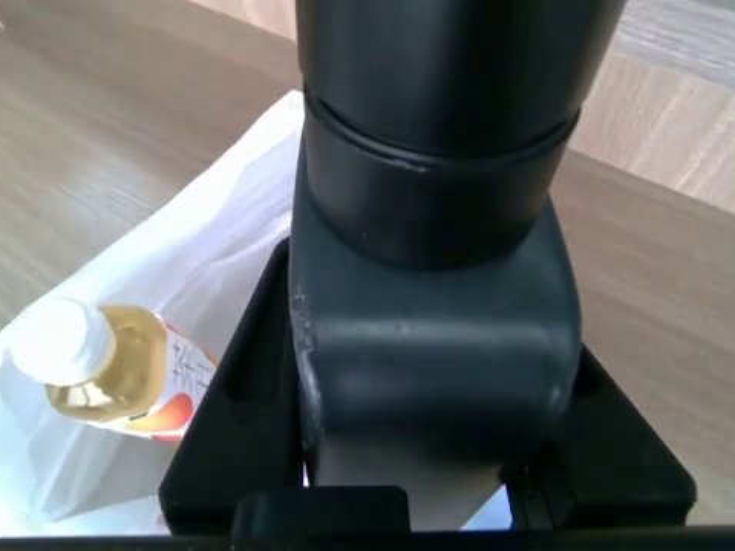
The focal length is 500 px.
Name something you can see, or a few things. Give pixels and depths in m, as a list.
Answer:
- bottle [130, 368]: 0.257 m

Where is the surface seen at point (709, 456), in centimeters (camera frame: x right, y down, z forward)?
(23.7, 12.6, 35.8)

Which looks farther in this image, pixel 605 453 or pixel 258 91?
pixel 258 91

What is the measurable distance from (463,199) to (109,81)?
653 mm

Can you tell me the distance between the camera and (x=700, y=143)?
395 millimetres

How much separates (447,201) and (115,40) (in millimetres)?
711

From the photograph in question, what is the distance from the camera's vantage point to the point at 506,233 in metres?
0.070

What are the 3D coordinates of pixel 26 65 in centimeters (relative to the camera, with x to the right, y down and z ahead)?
(-43.1, -26.7, 60.9)

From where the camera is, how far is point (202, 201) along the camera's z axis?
11.72 inches

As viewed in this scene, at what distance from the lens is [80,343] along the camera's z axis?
228 millimetres

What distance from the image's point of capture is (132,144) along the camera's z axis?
21.00 inches

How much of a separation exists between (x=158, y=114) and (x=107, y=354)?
15.46 inches

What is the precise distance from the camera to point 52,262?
47.0 cm

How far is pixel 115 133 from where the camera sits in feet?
1.781

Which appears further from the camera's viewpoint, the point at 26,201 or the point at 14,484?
the point at 26,201

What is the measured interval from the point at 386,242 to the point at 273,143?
10.72 inches

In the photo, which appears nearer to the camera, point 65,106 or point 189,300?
point 189,300

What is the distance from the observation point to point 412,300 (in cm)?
6.9
